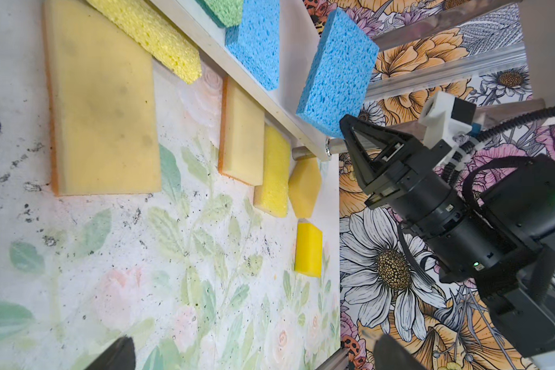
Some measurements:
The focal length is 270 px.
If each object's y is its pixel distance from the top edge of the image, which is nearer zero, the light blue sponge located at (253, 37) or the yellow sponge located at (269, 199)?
The light blue sponge.
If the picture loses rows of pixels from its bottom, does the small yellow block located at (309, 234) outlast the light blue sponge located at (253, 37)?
No.
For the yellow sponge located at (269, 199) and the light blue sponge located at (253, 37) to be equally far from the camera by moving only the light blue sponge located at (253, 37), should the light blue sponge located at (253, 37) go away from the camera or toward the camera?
Away from the camera.
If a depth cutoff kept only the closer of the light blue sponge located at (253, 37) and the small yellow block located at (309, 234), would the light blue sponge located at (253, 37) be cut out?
No.
